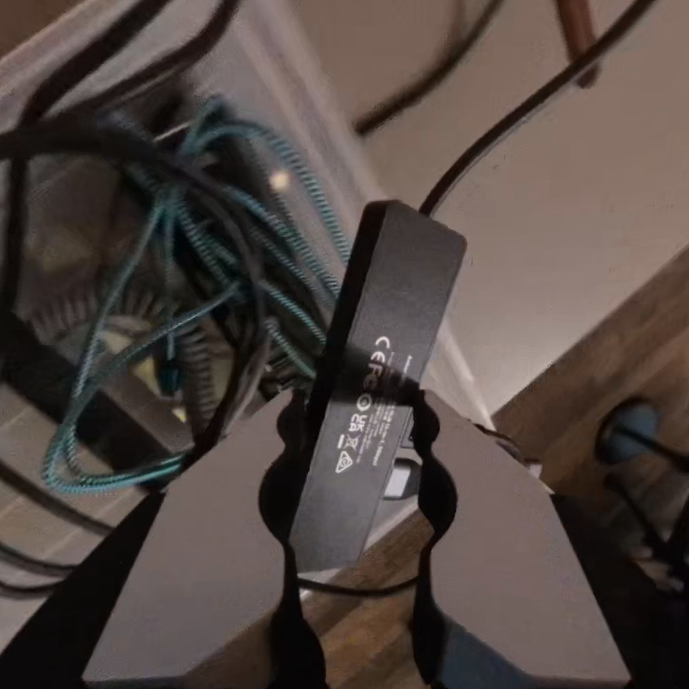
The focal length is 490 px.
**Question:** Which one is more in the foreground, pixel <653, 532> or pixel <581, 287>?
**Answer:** pixel <581, 287>

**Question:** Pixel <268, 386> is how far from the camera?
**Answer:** approx. 26.8 cm

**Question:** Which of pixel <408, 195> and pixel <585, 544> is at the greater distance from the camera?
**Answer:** pixel <408, 195>

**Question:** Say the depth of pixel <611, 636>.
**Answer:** approx. 6.0 cm

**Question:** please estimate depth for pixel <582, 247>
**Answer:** approx. 36.3 cm

